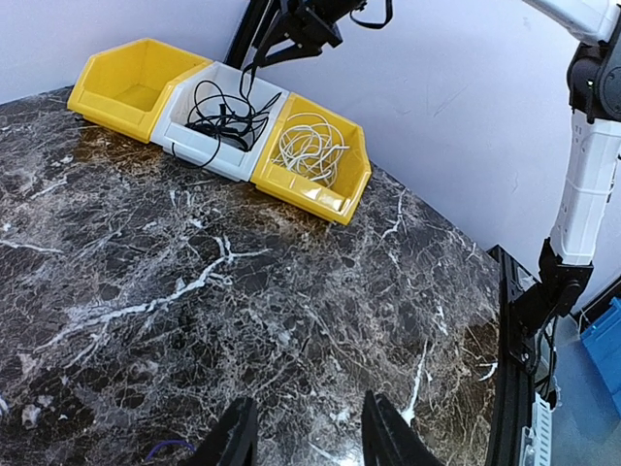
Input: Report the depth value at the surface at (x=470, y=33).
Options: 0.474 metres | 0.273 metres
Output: 0.474 metres
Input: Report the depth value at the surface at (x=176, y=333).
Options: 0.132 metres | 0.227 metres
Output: 0.227 metres
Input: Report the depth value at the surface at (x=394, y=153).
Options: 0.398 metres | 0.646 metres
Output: 0.646 metres
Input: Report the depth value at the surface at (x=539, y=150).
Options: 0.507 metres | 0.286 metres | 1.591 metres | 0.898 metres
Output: 0.507 metres
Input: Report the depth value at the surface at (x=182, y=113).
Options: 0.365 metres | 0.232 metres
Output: 0.365 metres
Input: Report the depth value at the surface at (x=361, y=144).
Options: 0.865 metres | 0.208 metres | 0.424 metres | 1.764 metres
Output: 0.424 metres
